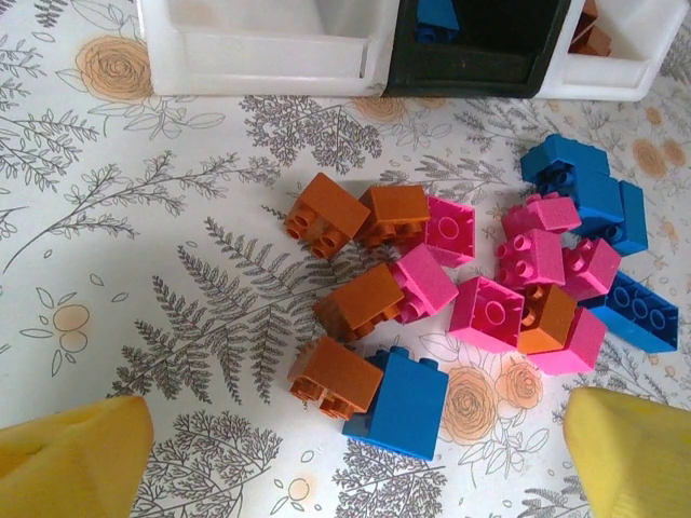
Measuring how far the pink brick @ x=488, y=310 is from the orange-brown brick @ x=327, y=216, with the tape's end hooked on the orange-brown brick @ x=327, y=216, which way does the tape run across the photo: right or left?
right
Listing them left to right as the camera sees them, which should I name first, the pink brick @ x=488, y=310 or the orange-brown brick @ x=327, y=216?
the orange-brown brick
